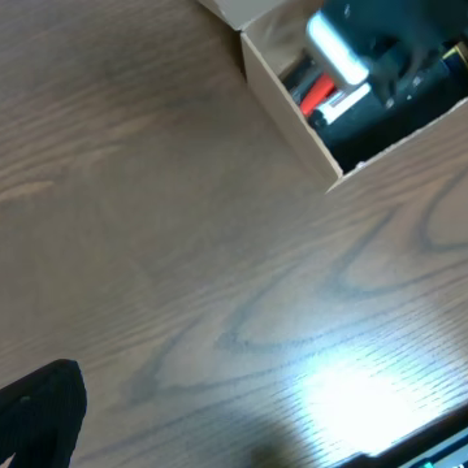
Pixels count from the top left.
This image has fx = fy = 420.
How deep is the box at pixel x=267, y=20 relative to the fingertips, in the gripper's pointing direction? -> Approx. 29.6cm.
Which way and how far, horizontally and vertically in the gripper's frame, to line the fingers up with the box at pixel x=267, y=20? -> 0.6cm to the left; 7.8cm up.
